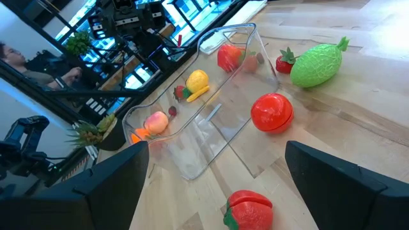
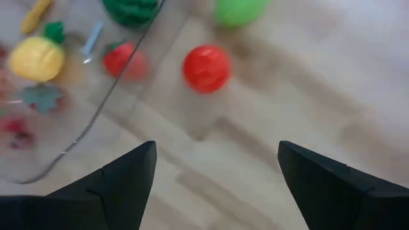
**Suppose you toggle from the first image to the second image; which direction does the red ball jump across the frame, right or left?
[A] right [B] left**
B

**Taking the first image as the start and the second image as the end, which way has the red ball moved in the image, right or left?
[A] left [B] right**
A

